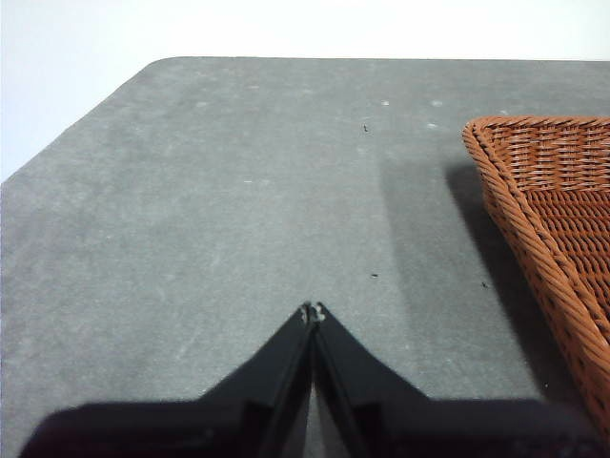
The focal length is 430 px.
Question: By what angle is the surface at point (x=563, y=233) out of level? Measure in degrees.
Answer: 1°.

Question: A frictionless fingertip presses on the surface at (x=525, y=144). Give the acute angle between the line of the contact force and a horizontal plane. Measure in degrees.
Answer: 21°.

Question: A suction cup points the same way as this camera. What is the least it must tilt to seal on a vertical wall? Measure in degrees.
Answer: 37°.

